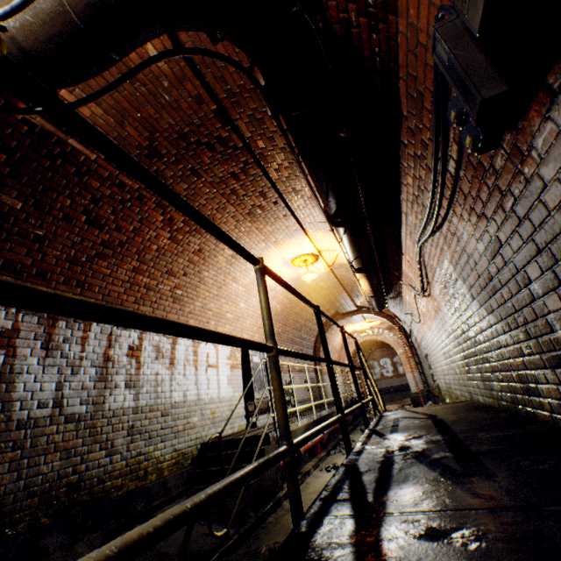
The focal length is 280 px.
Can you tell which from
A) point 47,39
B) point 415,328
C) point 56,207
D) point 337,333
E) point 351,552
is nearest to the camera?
point 351,552

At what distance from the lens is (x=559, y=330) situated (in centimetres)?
148

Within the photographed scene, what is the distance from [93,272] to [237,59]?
3260 mm

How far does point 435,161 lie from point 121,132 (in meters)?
3.50

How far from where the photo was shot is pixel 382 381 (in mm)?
31000

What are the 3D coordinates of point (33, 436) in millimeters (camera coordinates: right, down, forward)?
(-2624, 1664, 2982)

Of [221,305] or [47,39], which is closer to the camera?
[47,39]

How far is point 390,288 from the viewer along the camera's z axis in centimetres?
821

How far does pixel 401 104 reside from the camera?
225 centimetres

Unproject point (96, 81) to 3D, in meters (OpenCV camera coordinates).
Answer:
(-1.93, -2.10, 2.95)

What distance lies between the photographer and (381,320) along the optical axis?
15.3 metres

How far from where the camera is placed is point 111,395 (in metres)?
3.89

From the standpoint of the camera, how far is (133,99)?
3098mm

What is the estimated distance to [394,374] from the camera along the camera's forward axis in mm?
30766

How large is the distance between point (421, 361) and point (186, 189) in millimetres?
11141

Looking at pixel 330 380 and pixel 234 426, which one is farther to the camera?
pixel 234 426

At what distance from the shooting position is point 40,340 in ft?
10.8

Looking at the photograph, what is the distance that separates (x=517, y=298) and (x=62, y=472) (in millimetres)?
4633

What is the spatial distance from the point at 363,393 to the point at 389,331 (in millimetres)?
4268

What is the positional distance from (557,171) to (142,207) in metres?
4.50

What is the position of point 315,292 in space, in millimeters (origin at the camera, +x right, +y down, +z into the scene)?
(1258, 430, 10195)

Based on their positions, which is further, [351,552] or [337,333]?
[337,333]

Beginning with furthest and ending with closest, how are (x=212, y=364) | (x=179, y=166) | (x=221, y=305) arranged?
(x=221, y=305), (x=212, y=364), (x=179, y=166)
